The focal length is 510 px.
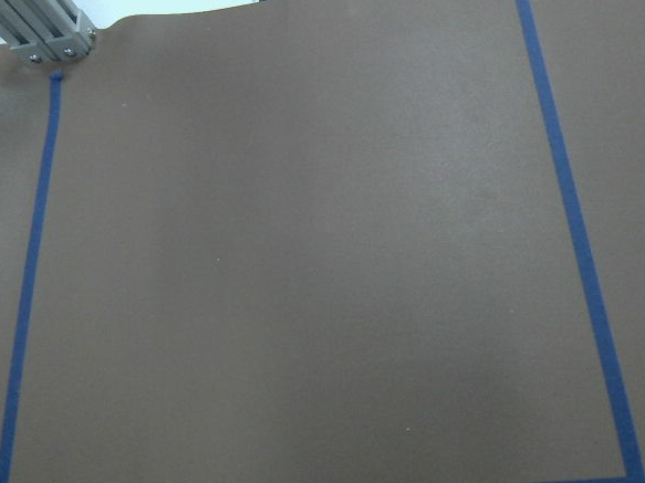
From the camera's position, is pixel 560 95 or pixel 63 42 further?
pixel 63 42

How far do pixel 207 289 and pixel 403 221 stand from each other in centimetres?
14.7

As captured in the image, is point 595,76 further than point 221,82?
No

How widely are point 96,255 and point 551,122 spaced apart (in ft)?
1.15

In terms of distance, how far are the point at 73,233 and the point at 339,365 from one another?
0.762ft

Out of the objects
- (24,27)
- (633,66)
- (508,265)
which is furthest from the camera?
(24,27)

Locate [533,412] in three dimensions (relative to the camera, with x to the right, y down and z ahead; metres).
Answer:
(0.126, 0.102, 0.303)

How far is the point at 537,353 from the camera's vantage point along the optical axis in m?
0.31

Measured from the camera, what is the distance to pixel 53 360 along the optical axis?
0.36m

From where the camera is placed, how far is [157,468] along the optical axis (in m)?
0.33

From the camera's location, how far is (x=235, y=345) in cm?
34.7

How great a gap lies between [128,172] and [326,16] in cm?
21.0

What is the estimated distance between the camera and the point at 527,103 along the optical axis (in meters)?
0.37

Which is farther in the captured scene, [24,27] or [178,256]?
[24,27]

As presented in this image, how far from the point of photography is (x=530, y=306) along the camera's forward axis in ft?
1.06

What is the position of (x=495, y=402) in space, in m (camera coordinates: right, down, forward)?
(0.104, 0.098, 0.308)

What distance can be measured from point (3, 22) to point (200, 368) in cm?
32.9

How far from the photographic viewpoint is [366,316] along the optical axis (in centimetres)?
33.9

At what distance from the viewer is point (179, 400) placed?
13.40 inches

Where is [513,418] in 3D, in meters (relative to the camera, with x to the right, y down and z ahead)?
(0.114, 0.106, 0.304)

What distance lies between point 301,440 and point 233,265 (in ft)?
0.42

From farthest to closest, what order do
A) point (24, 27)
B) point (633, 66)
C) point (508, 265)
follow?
point (24, 27) > point (633, 66) > point (508, 265)

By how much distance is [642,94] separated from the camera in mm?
360
